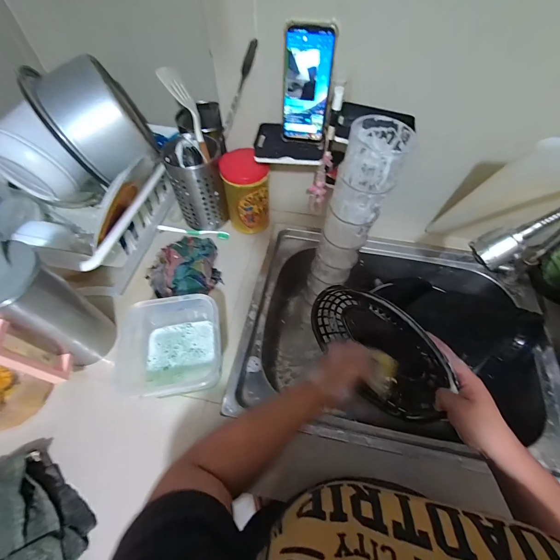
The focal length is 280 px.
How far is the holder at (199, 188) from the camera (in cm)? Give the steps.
Edges: (188, 134), (203, 230)
True size across the view ~ 21.9 cm
Size in pixels = sqrt((203 - 188)**2 + (230 - 134)**2) = 97 px
Depth = focal length * true size / size in pixels = 280 * 21.9 / 97 = 63.2 cm
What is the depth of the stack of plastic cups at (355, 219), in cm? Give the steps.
Edges: (386, 116), (310, 306)
True size across the view ~ 33.4 cm
Size in pixels = sqrt((386 - 310)**2 + (306 - 116)**2) = 205 px
Depth = focal length * true size / size in pixels = 280 * 33.4 / 205 = 45.6 cm
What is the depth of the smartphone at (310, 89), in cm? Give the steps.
Edges: (311, 22), (305, 140)
True size across the view ~ 19.3 cm
Size in pixels = sqrt((311 - 305)**2 + (140 - 22)**2) = 118 px
Depth = focal length * true size / size in pixels = 280 * 19.3 / 118 = 45.8 cm
